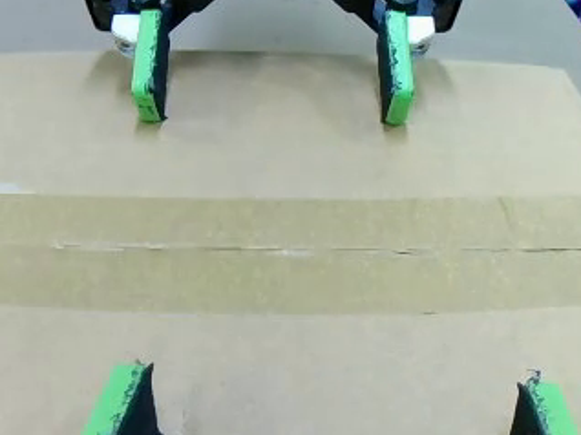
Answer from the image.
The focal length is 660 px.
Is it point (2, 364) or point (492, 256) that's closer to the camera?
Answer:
Point (2, 364), it seems.
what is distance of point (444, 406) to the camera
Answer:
153 millimeters or so.
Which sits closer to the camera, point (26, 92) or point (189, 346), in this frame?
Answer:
Point (189, 346) is closer to the camera.
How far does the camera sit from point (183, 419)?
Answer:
I'd estimate 148 millimeters.
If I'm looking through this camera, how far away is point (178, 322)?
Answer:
Around 171 millimeters.
